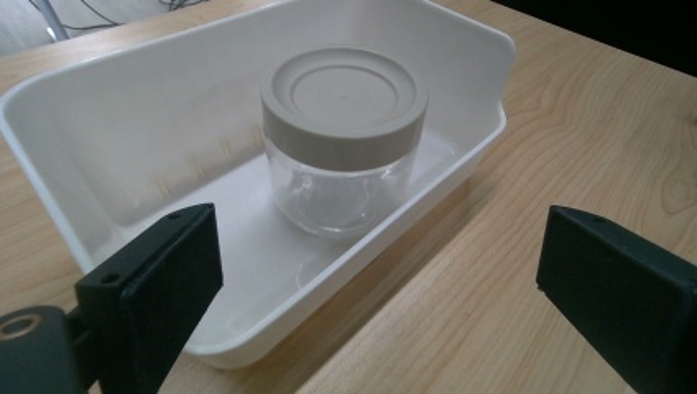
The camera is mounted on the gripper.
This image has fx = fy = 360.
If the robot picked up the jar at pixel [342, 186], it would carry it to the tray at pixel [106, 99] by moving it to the left in the frame.
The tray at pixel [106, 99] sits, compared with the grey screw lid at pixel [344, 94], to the left in the photo.
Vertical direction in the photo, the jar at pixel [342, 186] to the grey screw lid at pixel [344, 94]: up.
